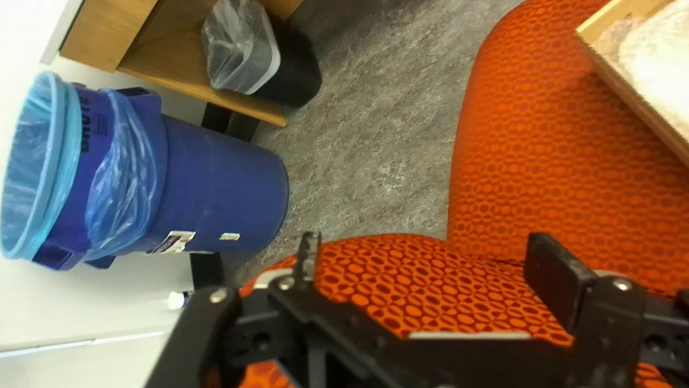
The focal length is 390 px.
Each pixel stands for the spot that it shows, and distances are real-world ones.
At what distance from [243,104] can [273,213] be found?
1.438 ft

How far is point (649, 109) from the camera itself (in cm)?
40.5

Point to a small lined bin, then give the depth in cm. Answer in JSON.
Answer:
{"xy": [290, 67], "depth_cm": 144.5}

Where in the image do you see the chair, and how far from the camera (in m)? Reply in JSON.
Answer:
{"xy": [516, 177], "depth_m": 0.529}

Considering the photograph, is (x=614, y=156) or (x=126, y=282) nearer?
(x=614, y=156)

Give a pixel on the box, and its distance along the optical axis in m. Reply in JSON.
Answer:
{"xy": [632, 94], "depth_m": 0.426}

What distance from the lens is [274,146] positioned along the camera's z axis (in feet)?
5.654

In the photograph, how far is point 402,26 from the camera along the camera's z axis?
4.446 feet

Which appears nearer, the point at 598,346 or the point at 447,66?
the point at 598,346

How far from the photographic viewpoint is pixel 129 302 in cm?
157.6

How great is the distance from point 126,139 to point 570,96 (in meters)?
1.062

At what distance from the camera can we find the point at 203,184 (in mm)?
1304

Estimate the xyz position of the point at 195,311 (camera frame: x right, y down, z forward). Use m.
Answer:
(-0.039, 0.030, 0.102)

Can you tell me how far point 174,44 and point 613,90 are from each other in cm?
136.3

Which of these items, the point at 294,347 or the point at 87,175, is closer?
the point at 294,347

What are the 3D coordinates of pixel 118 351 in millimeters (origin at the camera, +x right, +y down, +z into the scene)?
(-866, 598, 1505)

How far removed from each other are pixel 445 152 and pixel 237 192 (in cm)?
73.4

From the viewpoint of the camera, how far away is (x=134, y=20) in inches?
41.34

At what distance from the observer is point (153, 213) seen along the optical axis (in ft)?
3.853

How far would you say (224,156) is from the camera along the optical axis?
1391 millimetres
